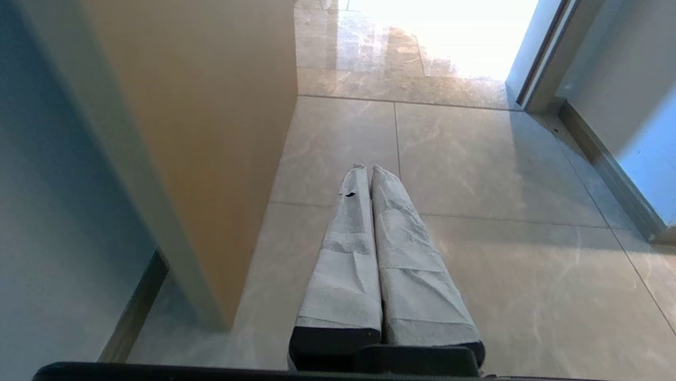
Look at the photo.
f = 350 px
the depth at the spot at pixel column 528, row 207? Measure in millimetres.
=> Maybe 1072 millimetres.
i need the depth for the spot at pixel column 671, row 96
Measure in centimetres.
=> 96.7 centimetres or so.
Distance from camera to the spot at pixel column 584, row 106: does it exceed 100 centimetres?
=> yep
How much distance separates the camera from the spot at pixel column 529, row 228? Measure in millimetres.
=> Depth: 1009 millimetres.
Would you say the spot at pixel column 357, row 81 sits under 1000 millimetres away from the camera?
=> nope
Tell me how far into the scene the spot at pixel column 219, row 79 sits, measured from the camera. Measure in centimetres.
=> I'd estimate 60.3 centimetres.
